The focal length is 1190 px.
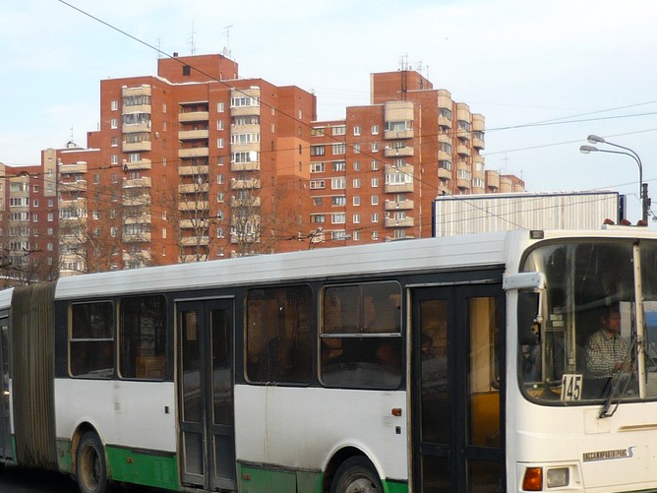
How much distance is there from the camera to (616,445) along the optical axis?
892 cm

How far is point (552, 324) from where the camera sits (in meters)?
8.84

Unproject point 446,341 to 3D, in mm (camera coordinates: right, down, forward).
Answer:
(954, 775, 9629)

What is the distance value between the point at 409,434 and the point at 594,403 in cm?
164

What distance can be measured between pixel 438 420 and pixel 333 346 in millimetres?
1544

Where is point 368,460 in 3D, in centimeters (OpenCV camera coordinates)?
(35, 186, 1028)

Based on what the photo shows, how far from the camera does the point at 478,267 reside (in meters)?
9.34

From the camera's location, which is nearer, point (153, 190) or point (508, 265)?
point (508, 265)

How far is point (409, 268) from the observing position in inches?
394

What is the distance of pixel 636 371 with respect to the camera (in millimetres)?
9144

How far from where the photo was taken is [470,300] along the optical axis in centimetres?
944

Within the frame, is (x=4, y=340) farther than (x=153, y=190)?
No

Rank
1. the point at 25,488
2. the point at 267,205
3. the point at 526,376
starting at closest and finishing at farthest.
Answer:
the point at 526,376 → the point at 25,488 → the point at 267,205

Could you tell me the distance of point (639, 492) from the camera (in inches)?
355

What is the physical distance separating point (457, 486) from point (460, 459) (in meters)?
0.22

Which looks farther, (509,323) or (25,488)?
(25,488)

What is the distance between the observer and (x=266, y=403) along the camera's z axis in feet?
37.9

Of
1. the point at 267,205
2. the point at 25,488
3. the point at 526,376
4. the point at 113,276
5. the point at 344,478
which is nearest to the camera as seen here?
the point at 526,376

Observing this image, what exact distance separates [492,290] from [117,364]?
20.5ft

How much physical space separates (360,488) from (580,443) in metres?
2.34

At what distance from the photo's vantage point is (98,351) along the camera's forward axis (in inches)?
574

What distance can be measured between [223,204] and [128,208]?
30.5 ft

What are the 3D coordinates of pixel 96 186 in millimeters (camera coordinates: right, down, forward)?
(-11306, -2922, 58273)
